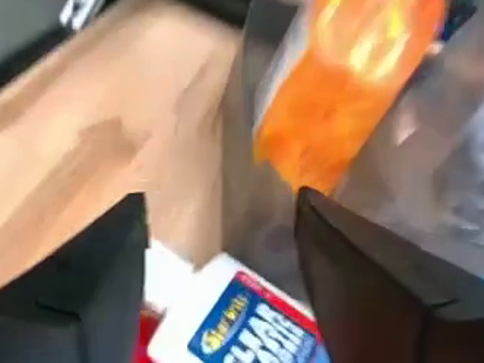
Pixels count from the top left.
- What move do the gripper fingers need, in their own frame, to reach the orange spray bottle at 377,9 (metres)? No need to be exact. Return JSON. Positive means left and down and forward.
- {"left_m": -0.08, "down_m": -0.03, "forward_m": 0.13}
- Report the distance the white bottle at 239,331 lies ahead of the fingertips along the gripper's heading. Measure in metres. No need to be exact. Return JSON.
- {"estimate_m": 0.06}
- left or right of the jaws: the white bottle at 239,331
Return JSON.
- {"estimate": "right"}
